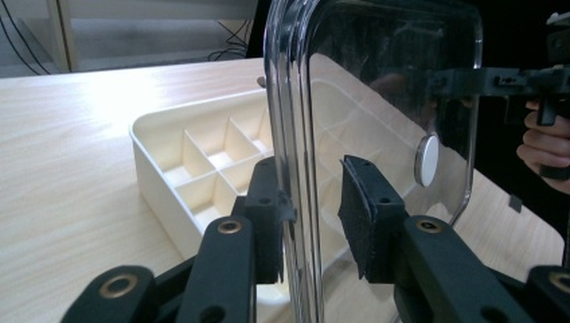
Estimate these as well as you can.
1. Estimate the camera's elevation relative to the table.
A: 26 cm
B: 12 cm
A
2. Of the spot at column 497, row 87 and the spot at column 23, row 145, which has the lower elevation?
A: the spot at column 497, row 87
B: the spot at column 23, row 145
B
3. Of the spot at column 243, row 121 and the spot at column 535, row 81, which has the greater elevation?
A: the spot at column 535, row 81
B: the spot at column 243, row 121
A
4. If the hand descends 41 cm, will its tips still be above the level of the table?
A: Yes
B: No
B
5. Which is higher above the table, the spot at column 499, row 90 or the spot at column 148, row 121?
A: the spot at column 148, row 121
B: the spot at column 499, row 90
B
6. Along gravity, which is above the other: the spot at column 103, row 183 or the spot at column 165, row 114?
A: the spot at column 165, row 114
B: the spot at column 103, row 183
A
